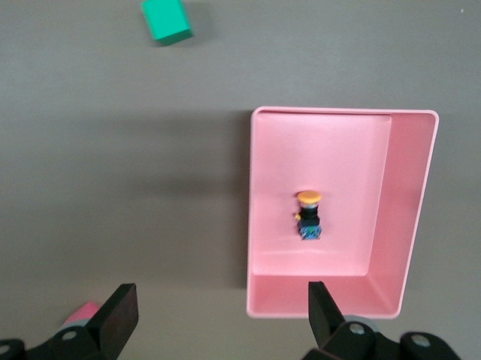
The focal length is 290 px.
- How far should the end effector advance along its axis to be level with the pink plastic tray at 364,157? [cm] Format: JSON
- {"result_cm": 33.0}
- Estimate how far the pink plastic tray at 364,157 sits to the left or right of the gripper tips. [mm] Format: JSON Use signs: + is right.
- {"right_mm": 220}
